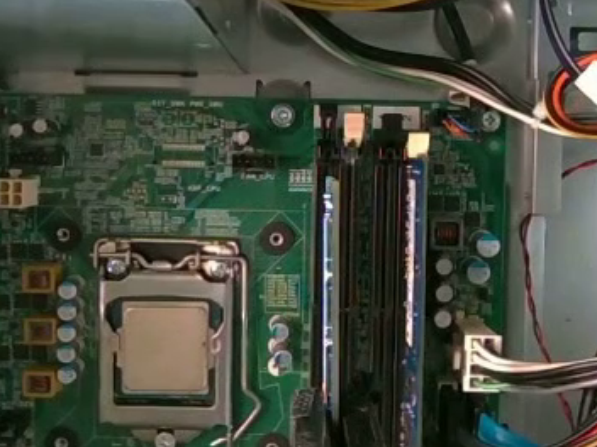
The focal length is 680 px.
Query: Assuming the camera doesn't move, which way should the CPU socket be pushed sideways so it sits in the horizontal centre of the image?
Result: right
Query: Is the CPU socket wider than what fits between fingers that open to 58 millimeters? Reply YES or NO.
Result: NO
